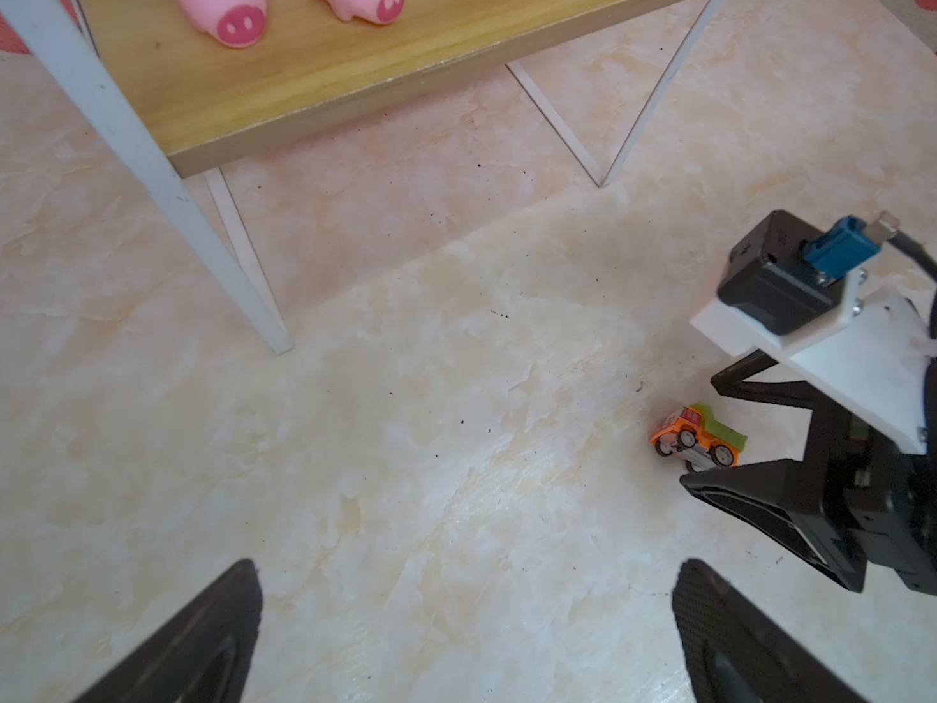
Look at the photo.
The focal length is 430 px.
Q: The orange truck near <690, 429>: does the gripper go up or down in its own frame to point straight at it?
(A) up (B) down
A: B
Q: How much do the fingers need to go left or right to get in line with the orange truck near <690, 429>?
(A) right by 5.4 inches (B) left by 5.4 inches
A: A
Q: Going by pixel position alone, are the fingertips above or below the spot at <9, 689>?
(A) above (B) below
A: A
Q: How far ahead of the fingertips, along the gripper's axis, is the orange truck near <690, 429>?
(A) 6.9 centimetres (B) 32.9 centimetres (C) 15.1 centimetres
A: C
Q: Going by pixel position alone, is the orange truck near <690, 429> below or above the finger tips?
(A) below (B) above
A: B
